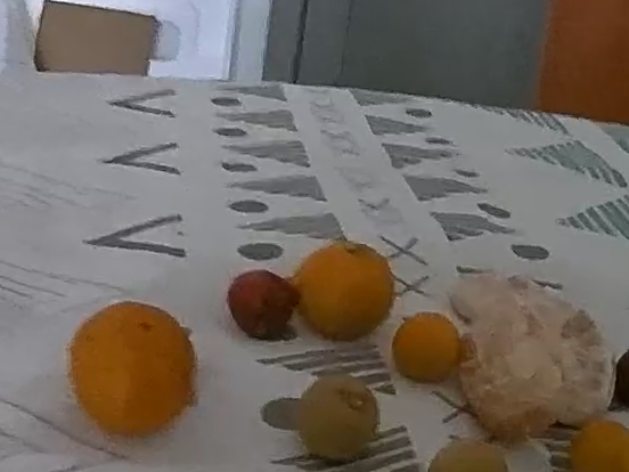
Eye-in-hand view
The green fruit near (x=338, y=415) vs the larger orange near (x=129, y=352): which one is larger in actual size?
the larger orange
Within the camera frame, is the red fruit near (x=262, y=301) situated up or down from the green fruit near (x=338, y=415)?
up
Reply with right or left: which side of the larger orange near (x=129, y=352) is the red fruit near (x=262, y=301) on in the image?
right
